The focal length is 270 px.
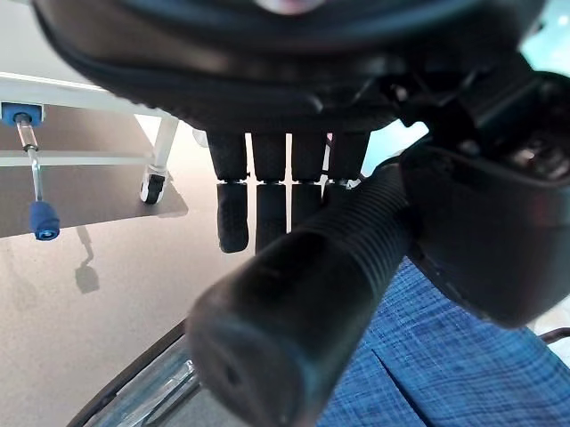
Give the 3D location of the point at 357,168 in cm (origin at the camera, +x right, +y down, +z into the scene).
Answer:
(2.5, -2.3, 11.4)

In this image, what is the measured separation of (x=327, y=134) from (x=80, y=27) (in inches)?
2.85

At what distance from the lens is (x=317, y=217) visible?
6.2cm

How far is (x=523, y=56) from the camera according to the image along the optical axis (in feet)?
0.142

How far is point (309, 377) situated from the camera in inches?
1.70

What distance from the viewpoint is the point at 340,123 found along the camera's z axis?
67 millimetres

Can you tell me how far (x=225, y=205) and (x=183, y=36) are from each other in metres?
0.085

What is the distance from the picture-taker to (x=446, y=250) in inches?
2.29

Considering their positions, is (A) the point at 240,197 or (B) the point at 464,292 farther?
(A) the point at 240,197

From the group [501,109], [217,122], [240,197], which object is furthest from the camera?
[240,197]

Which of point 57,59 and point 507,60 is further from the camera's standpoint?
point 57,59

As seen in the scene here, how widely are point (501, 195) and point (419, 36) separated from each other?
29mm

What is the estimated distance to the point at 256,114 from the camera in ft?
0.200

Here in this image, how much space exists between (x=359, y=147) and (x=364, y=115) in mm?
40

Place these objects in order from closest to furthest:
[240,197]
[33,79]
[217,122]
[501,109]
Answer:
[501,109] → [217,122] → [240,197] → [33,79]

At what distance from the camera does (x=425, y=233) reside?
2.40 inches

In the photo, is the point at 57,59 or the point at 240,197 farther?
the point at 57,59

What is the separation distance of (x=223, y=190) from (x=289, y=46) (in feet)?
0.280

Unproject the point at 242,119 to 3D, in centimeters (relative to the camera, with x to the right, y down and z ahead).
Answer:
(-1.3, -2.5, 6.5)

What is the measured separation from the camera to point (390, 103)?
0.178 ft

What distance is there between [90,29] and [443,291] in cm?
8.9

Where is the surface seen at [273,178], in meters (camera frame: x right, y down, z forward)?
(-0.011, -0.021, 0.124)

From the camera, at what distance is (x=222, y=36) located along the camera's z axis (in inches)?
1.76
